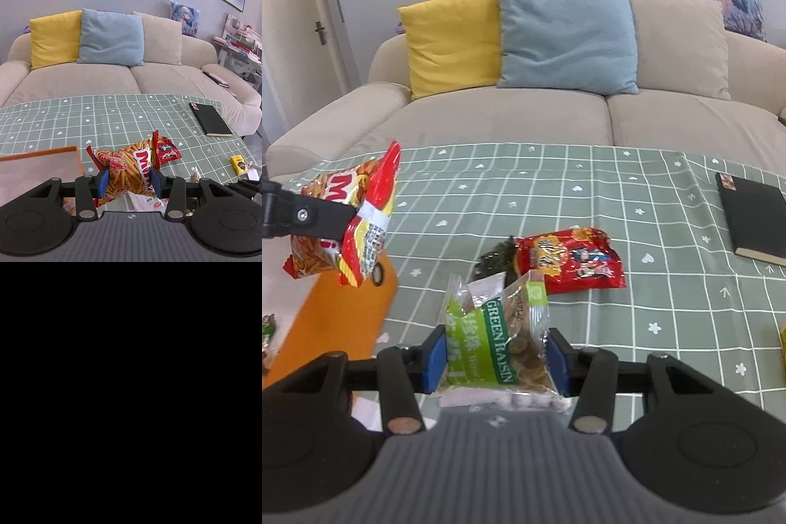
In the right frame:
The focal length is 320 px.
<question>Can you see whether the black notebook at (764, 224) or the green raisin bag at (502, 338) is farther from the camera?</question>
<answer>black notebook</answer>
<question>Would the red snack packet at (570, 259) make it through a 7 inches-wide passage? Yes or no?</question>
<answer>yes</answer>
